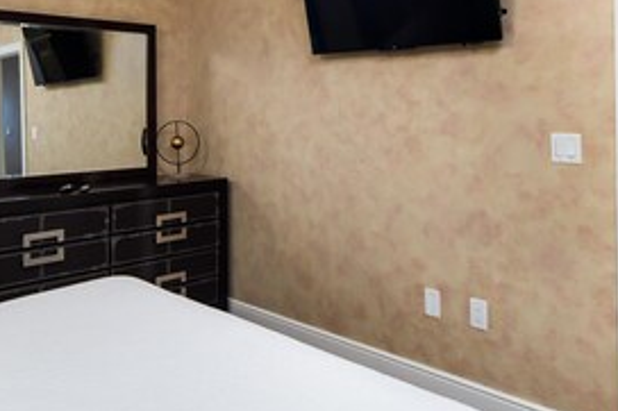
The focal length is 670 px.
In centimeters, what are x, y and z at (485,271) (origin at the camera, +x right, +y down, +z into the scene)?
(77, 29, 296)

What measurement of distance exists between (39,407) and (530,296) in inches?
78.4

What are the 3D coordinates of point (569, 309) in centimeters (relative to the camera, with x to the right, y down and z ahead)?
(103, 42, 268)

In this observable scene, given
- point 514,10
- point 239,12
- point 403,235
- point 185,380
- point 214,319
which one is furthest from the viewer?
point 239,12

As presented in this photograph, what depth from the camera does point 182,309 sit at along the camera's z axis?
2.30 metres

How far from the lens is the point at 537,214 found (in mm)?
2766

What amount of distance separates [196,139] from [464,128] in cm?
204

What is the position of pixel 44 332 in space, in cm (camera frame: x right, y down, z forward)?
(-83, 40, 208)

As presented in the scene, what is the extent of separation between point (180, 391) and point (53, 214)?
2.04 meters

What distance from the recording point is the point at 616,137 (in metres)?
2.50

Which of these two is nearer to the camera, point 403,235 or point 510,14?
point 510,14

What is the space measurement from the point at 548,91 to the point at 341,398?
1.67 metres

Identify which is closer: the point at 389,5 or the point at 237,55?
the point at 389,5

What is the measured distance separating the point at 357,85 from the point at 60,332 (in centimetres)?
196

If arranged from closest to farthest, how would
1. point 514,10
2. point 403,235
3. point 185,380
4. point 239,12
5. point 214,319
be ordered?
1. point 185,380
2. point 214,319
3. point 514,10
4. point 403,235
5. point 239,12

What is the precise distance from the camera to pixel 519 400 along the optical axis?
113 inches

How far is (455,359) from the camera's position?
3120 mm

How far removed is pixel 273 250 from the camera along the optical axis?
4005mm

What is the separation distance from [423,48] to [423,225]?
82 cm

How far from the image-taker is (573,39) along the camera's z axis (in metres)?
2.60

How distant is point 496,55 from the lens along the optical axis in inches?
112

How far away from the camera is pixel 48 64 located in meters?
3.78

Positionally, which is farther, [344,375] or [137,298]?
[137,298]
